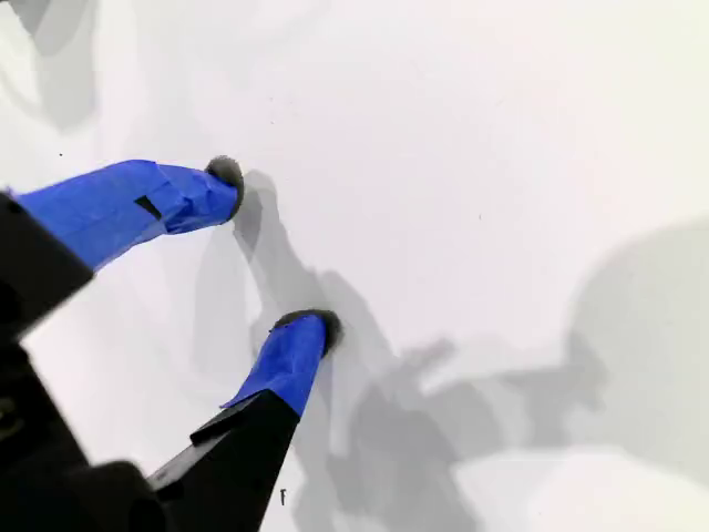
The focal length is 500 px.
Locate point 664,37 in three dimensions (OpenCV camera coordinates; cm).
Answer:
(5.6, -4.2, 9.2)

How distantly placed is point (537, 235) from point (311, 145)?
0.065m

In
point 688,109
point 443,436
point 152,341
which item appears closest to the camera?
point 688,109

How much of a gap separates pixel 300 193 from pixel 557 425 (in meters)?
0.090

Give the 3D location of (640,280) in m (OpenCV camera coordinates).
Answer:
(0.059, 0.003, 0.105)

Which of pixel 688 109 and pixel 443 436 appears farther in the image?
pixel 443 436

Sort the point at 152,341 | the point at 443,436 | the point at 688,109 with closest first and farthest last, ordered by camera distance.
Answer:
the point at 688,109, the point at 443,436, the point at 152,341

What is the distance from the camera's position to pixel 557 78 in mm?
105

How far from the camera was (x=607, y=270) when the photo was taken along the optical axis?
4.22 inches

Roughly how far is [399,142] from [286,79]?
3.9cm

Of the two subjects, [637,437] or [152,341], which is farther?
[152,341]

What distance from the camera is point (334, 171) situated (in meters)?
0.136

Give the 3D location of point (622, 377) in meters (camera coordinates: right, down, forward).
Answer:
(0.058, 0.024, 0.110)

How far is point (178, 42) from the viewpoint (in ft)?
0.515

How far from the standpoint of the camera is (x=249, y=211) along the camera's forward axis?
15.4 centimetres

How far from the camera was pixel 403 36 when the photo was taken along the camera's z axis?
0.120 m

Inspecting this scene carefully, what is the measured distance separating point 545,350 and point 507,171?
0.043 metres

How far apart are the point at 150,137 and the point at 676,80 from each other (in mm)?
152

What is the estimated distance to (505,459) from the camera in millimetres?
128

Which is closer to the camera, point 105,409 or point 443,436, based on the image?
point 443,436

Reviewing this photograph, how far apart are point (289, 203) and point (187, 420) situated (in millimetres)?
96

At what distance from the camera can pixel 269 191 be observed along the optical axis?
0.148 m

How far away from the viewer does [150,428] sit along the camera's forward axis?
0.655ft
